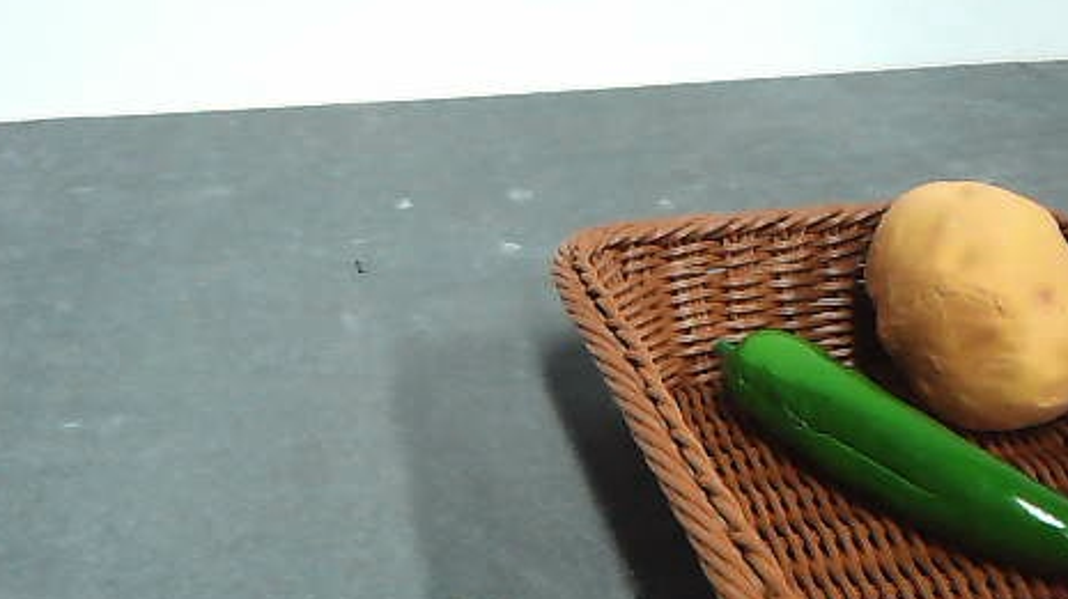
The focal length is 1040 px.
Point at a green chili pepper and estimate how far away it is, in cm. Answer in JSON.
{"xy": [933, 464], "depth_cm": 30.2}
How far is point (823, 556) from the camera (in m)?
0.305
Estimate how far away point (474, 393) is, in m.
0.409
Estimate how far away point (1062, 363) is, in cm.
32.8
